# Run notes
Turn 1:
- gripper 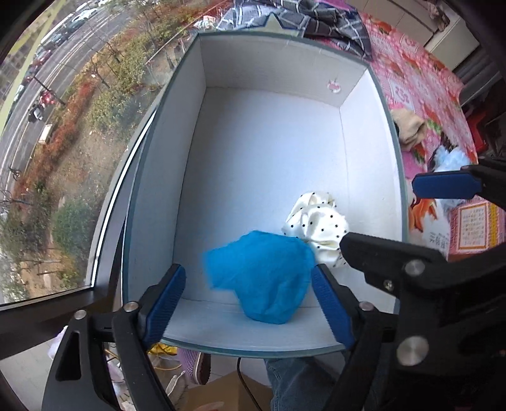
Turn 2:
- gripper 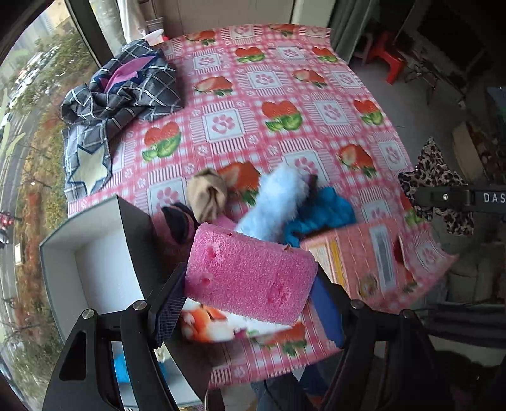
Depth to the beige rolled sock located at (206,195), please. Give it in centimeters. It's roughly 24.7 centimetres from the lens.
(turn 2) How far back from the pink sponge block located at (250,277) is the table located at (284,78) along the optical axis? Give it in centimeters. The table located at (284,78) is farther by 29.0 centimetres.
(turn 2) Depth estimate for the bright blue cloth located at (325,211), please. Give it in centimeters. About 27.4 centimetres.
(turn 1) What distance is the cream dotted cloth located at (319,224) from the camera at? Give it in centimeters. Maybe 15.4 centimetres.
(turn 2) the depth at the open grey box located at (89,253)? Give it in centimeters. It's 26.9 centimetres away.
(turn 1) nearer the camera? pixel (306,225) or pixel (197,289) Pixel (306,225) is nearer.
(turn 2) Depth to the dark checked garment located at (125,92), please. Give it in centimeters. About 28.4 centimetres from the camera.
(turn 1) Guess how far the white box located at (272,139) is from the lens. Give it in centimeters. Roughly 21.9 centimetres.
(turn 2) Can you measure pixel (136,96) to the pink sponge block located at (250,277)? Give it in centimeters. That's roughly 42.6 centimetres.
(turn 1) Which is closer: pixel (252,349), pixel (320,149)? Closer: pixel (252,349)
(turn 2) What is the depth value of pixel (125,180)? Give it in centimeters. Somewhere near 31.0 centimetres.
